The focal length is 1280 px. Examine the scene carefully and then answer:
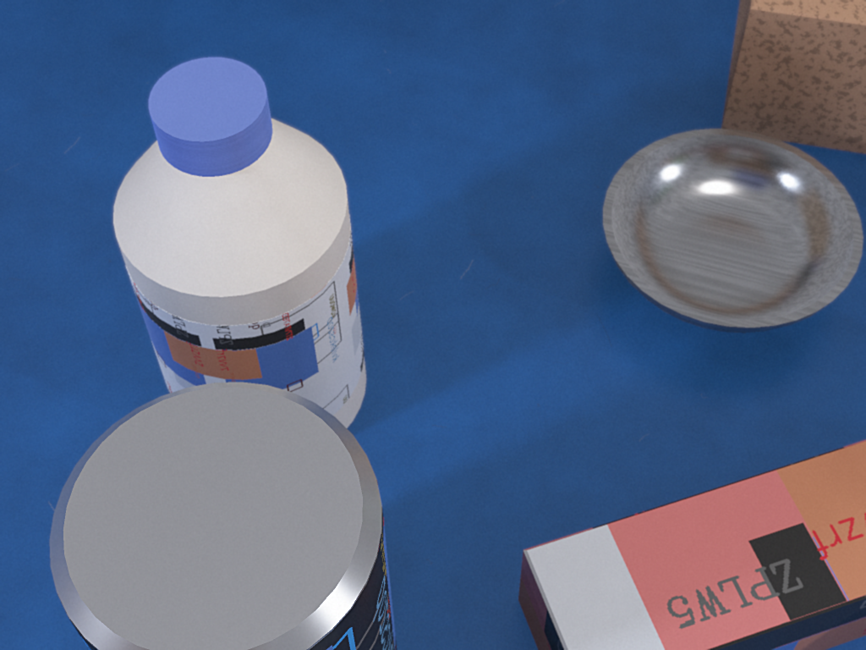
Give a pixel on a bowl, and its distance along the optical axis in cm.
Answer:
[732,229], 46.4 cm

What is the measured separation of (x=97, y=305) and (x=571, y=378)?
168mm

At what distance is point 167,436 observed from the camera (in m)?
0.29

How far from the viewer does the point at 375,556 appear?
28.1 cm

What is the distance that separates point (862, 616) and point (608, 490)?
86mm

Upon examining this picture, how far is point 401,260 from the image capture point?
463 millimetres

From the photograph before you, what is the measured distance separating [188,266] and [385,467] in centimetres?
11.0

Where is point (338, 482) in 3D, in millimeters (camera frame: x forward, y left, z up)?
(287, 21, -35)

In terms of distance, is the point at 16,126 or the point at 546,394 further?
the point at 16,126

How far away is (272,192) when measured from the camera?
1.104 feet

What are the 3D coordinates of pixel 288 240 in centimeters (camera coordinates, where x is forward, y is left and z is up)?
(34.1, 3.8, 2.2)

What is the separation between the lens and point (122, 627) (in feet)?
0.88

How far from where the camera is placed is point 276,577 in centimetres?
27.4

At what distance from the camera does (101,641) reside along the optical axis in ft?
0.88

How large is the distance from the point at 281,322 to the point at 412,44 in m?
0.21

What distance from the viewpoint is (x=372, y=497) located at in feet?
0.94

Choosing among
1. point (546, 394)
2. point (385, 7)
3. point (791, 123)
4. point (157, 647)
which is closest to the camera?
point (157, 647)

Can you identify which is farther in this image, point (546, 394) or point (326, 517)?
point (546, 394)
